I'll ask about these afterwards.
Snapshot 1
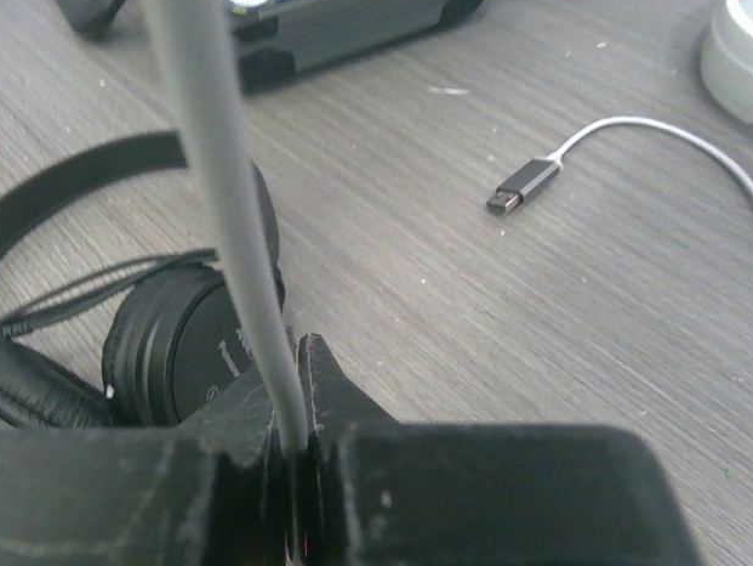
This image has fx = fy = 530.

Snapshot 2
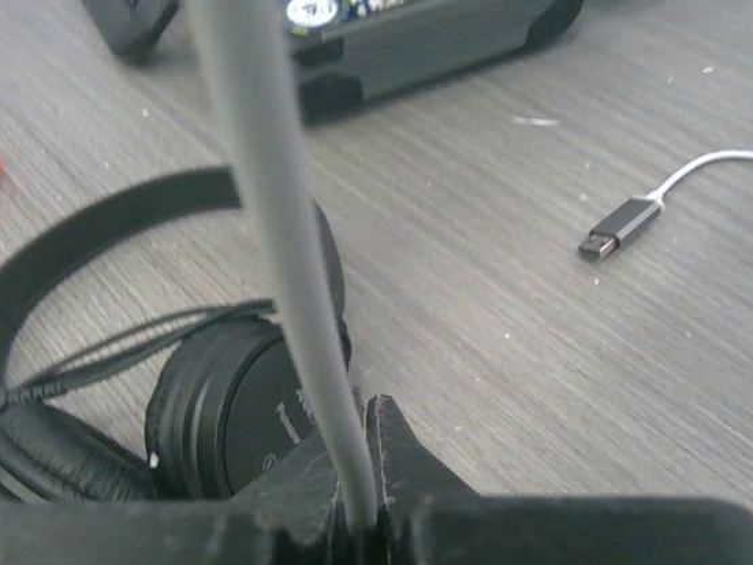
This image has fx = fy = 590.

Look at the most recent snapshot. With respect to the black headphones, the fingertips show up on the right side of the frame.
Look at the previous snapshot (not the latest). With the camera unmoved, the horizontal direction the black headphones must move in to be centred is right.
